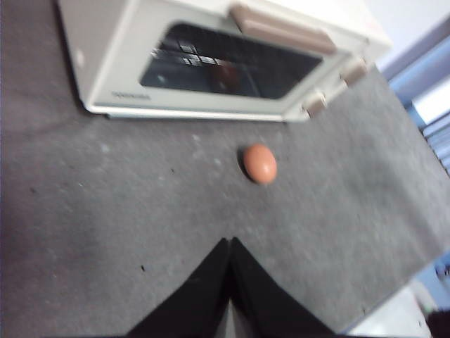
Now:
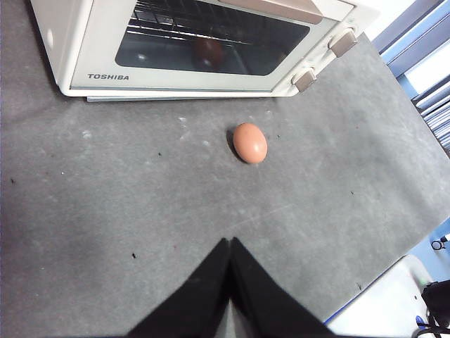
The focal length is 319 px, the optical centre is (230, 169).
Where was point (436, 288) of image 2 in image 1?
[441, 316]
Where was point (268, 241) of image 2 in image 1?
[274, 260]
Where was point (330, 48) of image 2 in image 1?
[341, 76]
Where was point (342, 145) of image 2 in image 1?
[350, 169]
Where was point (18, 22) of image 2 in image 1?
[47, 40]
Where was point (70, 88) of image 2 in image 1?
[94, 104]
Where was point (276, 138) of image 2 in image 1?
[286, 160]
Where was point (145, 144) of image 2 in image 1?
[159, 159]
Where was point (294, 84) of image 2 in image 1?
[304, 108]
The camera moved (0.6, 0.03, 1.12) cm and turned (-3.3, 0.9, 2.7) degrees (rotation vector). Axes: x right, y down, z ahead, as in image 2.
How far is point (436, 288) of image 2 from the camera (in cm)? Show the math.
In image 1: (441, 316)
Lens distortion: small
Without the rotation = (441, 316) rotated by (3.3, -0.9, -2.7) degrees = (435, 283)
Parallax in y = 283 − 288 = -5 px, too small to triangulate
Estimated depth ≈ 51.9 cm
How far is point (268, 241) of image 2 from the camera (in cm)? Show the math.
In image 1: (274, 260)
Lens distortion: small
Without the rotation = (274, 260) rotated by (3.3, -0.9, -2.7) degrees = (272, 238)
Parallax in x = 272 − 268 = 4 px, too small to triangulate
Estimated depth ≈ 40.4 cm
